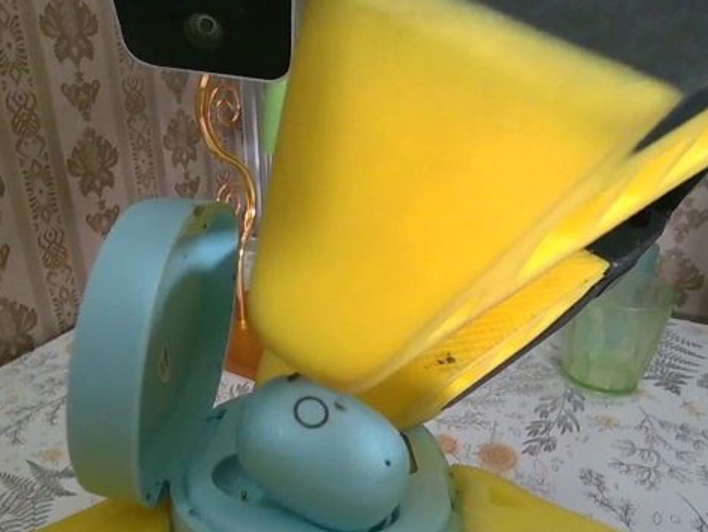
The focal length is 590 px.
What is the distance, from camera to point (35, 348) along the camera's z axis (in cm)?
58.4

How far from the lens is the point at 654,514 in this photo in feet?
1.279

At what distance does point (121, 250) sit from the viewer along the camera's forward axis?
0.201 ft

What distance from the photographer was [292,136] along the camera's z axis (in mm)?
57

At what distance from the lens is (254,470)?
0.214ft

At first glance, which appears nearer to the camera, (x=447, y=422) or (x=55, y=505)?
(x=55, y=505)

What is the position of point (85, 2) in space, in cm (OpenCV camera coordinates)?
(-26.9, -26.4, 57.8)

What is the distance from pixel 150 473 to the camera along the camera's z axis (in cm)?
6.6

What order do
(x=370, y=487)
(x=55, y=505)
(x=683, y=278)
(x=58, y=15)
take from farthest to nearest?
1. (x=683, y=278)
2. (x=58, y=15)
3. (x=55, y=505)
4. (x=370, y=487)

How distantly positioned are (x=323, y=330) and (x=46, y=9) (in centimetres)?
61.4

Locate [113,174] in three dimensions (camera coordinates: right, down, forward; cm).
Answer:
(-27.0, -10.3, 64.6)

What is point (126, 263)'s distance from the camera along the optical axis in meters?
0.060

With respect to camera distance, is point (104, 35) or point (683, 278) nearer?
point (104, 35)

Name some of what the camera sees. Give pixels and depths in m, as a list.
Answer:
- lid (142,352): 0.057 m
- pale blue earbud (319,458): 0.063 m

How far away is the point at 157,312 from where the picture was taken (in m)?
0.061

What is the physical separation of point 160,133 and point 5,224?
0.741ft

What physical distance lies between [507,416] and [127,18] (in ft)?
1.413

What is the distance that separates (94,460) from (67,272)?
2.016 feet
